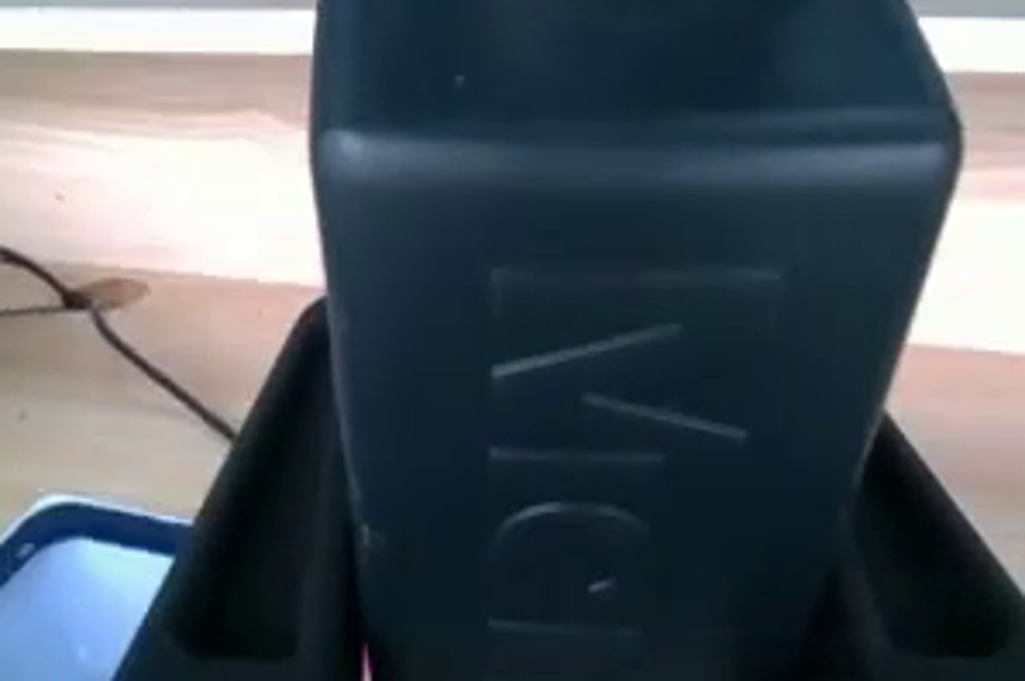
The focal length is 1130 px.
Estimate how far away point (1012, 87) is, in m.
0.459
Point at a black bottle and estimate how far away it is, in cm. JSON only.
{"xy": [634, 170], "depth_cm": 5.7}
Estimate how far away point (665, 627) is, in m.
0.083
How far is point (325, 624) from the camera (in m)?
0.082
